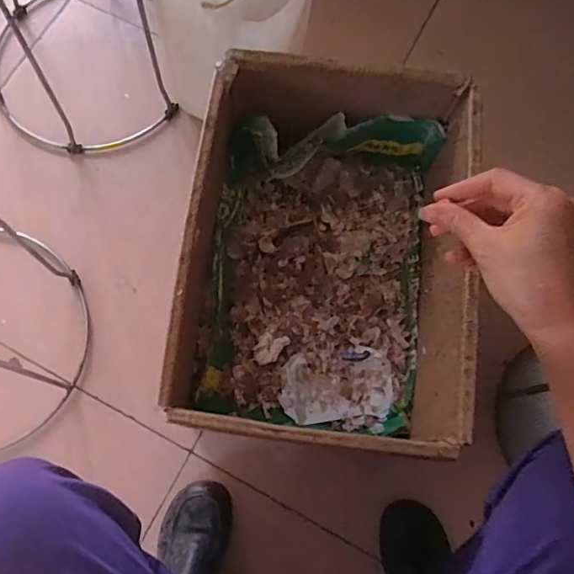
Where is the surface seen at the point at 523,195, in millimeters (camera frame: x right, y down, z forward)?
(149, -57, 349)

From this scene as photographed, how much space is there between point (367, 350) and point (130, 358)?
366 mm

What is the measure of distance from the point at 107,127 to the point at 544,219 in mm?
806

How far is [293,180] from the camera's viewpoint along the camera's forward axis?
34.83 inches

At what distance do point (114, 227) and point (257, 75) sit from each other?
34.2cm

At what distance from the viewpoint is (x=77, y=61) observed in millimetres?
959

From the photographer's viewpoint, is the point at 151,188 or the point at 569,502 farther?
the point at 151,188

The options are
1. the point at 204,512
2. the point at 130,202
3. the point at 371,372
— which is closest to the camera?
the point at 204,512

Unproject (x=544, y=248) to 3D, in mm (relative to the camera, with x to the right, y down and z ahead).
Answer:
(158, -23, 338)

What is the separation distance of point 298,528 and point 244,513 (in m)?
0.084

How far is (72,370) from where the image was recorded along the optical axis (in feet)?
2.550

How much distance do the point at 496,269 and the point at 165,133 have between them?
70.7 cm

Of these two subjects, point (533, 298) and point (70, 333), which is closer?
point (533, 298)

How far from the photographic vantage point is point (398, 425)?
2.427 ft

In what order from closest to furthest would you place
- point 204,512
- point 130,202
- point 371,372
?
point 204,512 < point 371,372 < point 130,202

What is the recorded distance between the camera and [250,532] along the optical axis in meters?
0.729

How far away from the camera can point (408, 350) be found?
79.7 cm

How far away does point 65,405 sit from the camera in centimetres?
75.8

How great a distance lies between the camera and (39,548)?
32.5cm

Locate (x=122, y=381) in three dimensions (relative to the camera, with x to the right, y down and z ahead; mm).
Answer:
(-256, 148, 783)

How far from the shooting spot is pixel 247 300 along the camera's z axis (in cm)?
77.8

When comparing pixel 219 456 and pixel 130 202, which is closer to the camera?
pixel 219 456

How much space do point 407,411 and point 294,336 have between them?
0.194m
